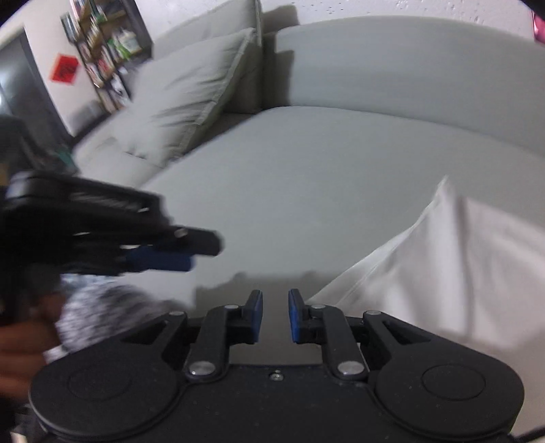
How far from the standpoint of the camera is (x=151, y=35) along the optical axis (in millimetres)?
1113

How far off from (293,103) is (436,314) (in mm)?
683

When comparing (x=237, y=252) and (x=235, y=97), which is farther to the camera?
(x=235, y=97)

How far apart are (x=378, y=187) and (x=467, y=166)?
0.164 m

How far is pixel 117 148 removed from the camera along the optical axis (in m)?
0.908

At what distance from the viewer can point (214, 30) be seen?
2.112ft

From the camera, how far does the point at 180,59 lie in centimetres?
65.0

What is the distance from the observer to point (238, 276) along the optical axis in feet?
0.867

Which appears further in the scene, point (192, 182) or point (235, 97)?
point (235, 97)

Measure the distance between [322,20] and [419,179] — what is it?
25.53 inches

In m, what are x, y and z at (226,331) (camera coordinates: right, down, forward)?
(-0.017, 0.032, 0.080)

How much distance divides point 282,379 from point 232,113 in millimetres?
802

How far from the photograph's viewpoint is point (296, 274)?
0.246 meters

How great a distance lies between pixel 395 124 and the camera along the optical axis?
0.427 meters

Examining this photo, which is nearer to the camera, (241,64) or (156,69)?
(241,64)

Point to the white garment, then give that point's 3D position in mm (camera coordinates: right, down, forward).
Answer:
[443,259], at (161, 22, 209)

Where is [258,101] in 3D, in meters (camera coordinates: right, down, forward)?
(-0.061, -0.431, 0.727)

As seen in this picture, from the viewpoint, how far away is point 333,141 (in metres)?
0.433
